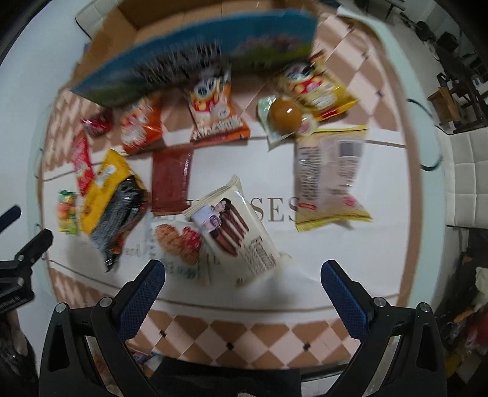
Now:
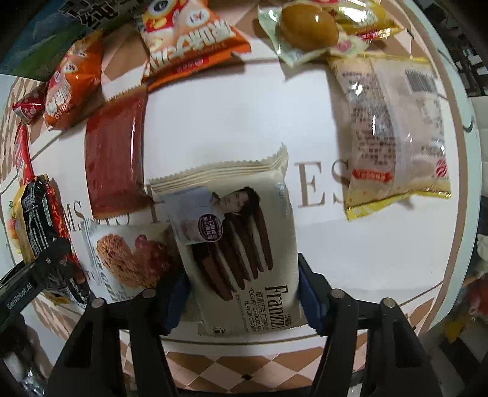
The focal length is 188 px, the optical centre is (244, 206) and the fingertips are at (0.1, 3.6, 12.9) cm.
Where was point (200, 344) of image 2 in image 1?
[201, 307]
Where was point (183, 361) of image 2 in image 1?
[185, 324]
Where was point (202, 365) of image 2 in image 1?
[198, 329]
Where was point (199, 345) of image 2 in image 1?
[200, 309]
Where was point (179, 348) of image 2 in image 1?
[185, 311]
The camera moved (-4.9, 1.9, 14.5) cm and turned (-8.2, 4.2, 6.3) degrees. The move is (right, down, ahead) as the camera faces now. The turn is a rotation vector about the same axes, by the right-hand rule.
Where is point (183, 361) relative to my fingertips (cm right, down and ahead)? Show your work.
In image 1: (185, 324)
Lens distortion: too large to triangulate
Estimated depth ≈ 14.5 cm
Right of the camera ≈ -6.7 cm
Down from the camera ≈ 17.1 cm
From the fingertips = (right, down, depth) - fingertips = (-6.7, 17.1, 14.5) - (0.1, 3.6, 12.9) = (-6.8, 13.5, 1.6) cm
If I closed now, would that point be between the fingertips? no
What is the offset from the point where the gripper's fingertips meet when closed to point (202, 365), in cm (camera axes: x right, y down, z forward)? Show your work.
In image 1: (198, 329)
Lens distortion: too large to triangulate
Estimated depth ≈ 14.5 cm
Right of the camera ≈ -4.5 cm
Down from the camera ≈ 17.3 cm
From the fingertips = (right, down, depth) - fingertips = (-4.5, 17.3, 14.5) - (0.1, 3.6, 12.9) = (-4.6, 13.7, 1.6) cm
If I closed now, would that point be between the fingertips? no
